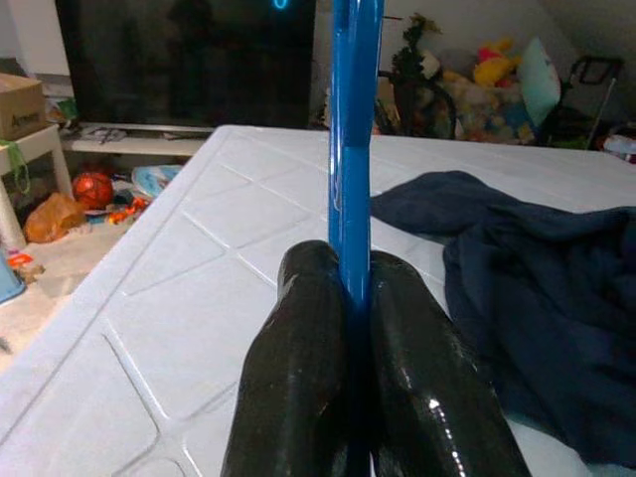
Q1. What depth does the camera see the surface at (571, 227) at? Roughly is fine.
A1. 0.28 meters

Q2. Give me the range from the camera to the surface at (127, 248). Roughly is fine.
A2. 0.34 meters

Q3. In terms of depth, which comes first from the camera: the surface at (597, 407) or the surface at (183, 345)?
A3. the surface at (597, 407)

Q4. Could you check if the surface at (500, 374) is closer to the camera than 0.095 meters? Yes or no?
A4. no

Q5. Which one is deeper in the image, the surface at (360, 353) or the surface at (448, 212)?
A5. the surface at (448, 212)

